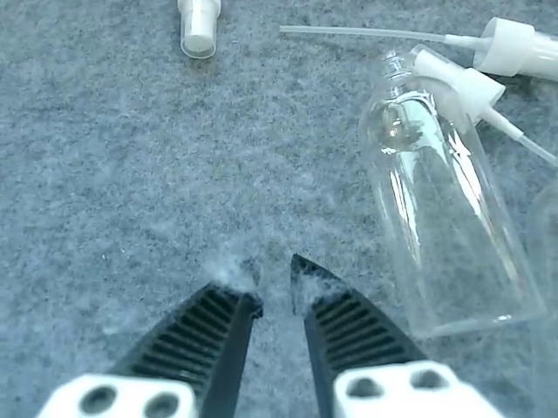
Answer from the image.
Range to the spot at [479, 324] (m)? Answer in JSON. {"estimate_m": 0.149}
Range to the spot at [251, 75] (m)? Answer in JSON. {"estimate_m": 0.200}
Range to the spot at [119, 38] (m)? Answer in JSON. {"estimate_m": 0.218}
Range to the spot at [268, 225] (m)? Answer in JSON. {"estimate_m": 0.170}
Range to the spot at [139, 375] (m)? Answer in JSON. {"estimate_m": 0.084}
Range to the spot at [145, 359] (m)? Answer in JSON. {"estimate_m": 0.088}
